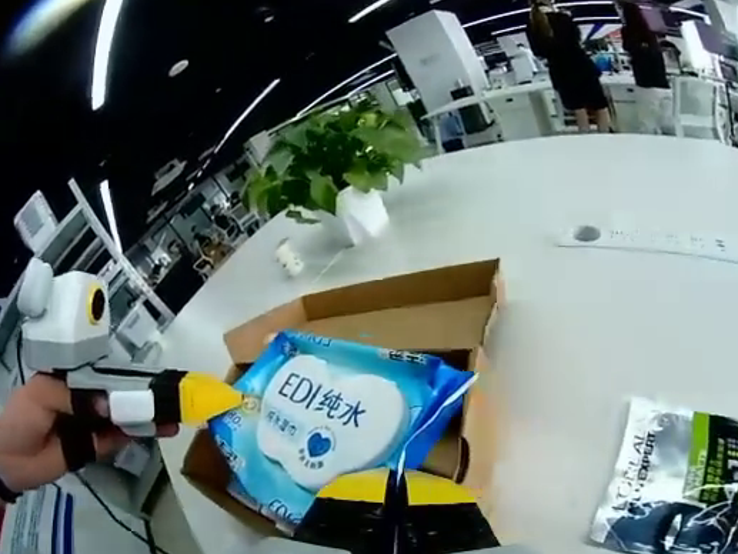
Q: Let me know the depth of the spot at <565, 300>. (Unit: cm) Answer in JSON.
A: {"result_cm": 27.3}
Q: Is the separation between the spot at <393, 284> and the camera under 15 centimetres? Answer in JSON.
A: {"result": false}
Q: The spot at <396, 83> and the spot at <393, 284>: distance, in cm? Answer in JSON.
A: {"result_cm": 593.6}
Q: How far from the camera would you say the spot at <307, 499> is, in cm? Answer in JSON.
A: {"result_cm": 11.6}
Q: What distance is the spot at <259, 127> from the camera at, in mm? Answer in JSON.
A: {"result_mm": 5355}
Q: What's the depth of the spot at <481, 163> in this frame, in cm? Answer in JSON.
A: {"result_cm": 75.6}
